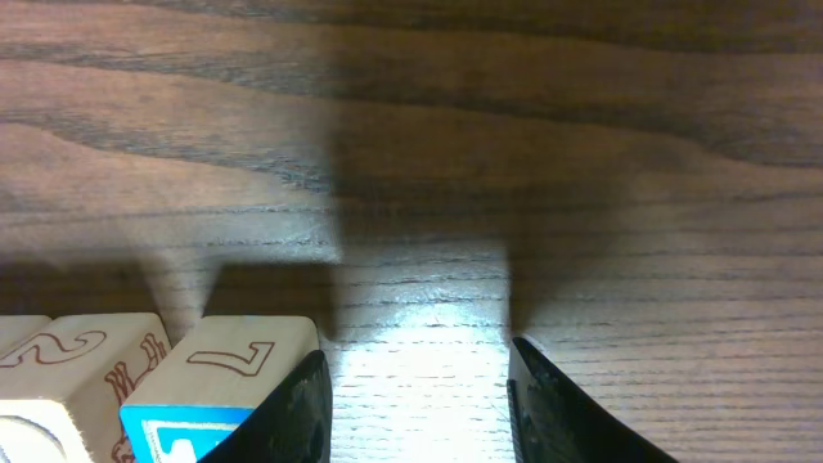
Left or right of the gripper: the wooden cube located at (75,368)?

left

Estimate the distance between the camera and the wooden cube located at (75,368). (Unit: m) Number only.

0.086

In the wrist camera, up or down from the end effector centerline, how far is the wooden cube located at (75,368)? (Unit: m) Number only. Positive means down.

-0.009

